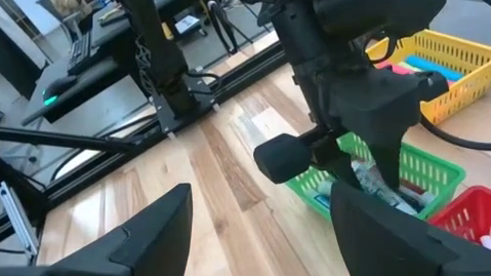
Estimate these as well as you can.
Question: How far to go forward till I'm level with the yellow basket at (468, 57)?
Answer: 31.1 centimetres.

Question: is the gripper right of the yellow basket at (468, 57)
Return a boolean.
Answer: False

